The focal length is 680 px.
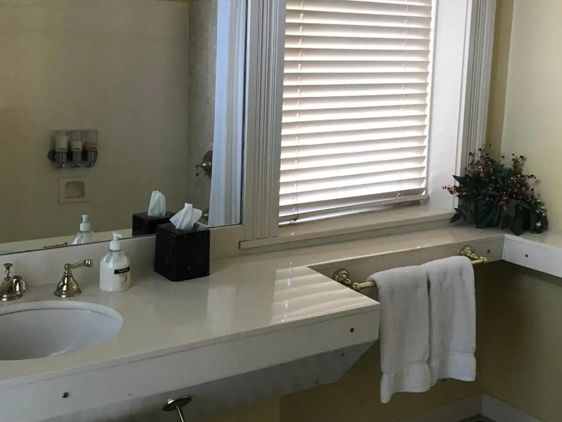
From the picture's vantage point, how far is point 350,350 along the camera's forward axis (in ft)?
5.95

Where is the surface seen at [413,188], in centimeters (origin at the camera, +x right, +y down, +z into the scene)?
(50, -9, 260)

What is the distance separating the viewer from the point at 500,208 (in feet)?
8.17

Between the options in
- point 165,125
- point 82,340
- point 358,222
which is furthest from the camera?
point 358,222

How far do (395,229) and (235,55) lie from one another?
2.83 feet

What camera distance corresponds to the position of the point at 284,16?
202 centimetres

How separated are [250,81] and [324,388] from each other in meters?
1.11

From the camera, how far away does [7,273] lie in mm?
1633

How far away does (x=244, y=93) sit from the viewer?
6.56 feet

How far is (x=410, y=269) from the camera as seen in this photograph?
2.13 meters

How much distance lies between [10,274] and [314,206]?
3.38ft

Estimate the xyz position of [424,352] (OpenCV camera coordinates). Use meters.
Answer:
(0.44, 0.43, 2.17)

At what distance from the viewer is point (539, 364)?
2683 mm

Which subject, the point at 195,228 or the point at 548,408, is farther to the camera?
the point at 548,408

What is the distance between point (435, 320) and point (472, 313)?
15cm

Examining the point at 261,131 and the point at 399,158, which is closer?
the point at 261,131

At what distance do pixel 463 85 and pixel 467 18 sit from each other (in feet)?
0.77

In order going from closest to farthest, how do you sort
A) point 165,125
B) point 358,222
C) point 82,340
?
point 82,340, point 165,125, point 358,222

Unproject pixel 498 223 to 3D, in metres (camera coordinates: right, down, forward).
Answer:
(0.77, 0.04, 2.50)

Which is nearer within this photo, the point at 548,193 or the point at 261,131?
the point at 261,131

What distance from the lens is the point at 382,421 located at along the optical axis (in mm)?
2635

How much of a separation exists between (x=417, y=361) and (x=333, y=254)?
1.36 ft

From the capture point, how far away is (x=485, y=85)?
8.24ft
